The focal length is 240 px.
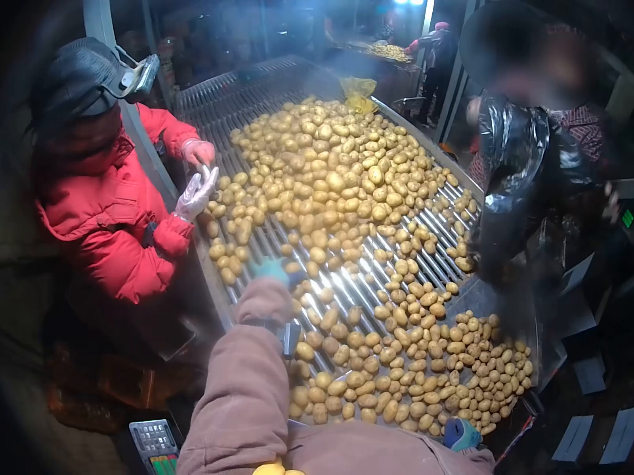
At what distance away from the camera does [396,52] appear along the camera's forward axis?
1936 millimetres

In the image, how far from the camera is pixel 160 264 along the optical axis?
49.3 centimetres

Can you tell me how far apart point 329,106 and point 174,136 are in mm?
577

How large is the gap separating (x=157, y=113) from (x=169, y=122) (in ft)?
0.21

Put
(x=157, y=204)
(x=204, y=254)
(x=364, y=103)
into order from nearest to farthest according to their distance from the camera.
1. (x=157, y=204)
2. (x=204, y=254)
3. (x=364, y=103)

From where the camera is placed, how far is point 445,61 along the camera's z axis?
5.139 ft

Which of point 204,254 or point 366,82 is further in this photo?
point 366,82

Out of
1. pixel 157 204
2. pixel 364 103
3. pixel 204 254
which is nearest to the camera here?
pixel 157 204

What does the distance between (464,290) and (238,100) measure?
4.606 ft

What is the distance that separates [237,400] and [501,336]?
0.72 metres

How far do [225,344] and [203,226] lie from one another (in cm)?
48.4

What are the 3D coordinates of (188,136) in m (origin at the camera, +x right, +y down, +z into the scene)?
(-0.365, -0.281, 0.570)

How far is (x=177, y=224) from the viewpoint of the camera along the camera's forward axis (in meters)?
0.52

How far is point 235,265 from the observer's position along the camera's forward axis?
645mm

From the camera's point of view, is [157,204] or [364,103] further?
[364,103]

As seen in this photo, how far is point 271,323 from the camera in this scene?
0.42m

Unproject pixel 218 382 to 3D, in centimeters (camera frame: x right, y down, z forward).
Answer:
(-12.8, 17.8, 24.7)

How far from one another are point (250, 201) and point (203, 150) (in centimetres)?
26.7

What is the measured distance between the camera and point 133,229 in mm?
453

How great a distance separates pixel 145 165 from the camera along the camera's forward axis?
0.50 m

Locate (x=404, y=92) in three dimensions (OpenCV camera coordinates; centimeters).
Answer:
(79.2, -140.1, 191.0)

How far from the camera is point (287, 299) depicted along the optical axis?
19.14 inches
